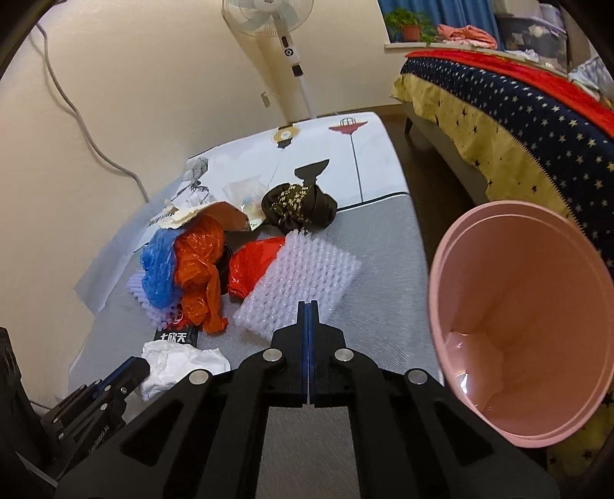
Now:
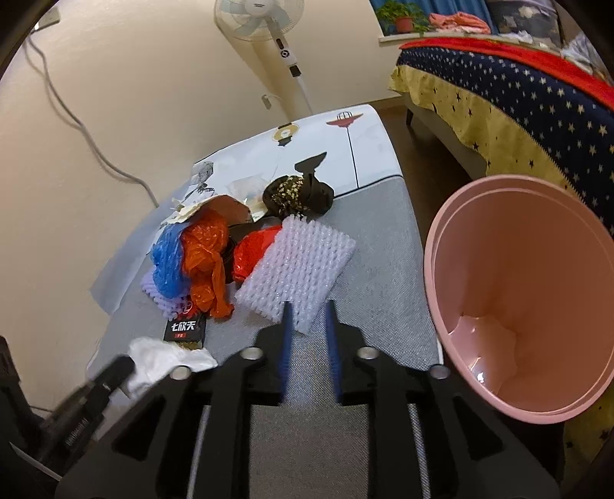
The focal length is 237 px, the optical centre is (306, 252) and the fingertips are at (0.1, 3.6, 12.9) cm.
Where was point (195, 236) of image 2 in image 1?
[190, 245]
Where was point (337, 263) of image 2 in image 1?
[342, 285]
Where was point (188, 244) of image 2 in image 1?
[181, 252]
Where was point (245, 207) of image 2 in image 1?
[242, 214]
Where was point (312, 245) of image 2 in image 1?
[316, 264]
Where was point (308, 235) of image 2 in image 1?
[312, 254]
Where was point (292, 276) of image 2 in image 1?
[295, 298]
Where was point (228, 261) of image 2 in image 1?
[224, 272]
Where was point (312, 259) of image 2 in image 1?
[316, 280]
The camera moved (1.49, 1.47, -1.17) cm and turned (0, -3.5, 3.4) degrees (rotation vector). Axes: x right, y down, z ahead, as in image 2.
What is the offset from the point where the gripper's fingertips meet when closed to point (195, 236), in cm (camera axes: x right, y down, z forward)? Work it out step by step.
Same point in image 1: (190, 245)
Lens distortion: too large to triangulate
Depth by eye ≈ 21.1 cm
Right of the camera ≈ -10.7 cm
Down from the camera ≈ -1.5 cm
Offset = (right, down, depth) − fingertips = (-10.7, -1.5, 21.1) − (0.1, 3.6, 12.9) = (-10.8, -5.1, 8.2) cm
Would closing now pinch that exact spot? no
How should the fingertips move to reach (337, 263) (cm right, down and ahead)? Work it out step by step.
Same point in image 1: (342, 285)
Lens distortion: small
Without the rotation = (342, 285) rotated by (0, 3.5, -3.4) degrees = (359, 283)
Shift in x = 359 − 337 = 22 px
Pixels from centre = 359 − 306 = 53 px
Depth = (focal length × move right − pixels from centre × move ahead) / shift = (237 × 1.49 − 53 × (-1.17)) / 22 = (353.13 − (-62.01)) / 22 = 415.14 / 22 = 18.9 cm
Right of the camera = (x − centre x) × depth / focal length = (337 − 306) × 18.9 / 237 = 2.5 cm
Down from the camera = (y − centre y) × depth / focal length = (263 − 252) × 18.9 / 237 = 0.9 cm
Offset = (right, down, depth) − fingertips = (2.5, 0.9, 18.9) − (0.1, 3.6, 12.9) = (2.4, -2.7, 6.0) cm
Would closing now pinch that exact spot? no
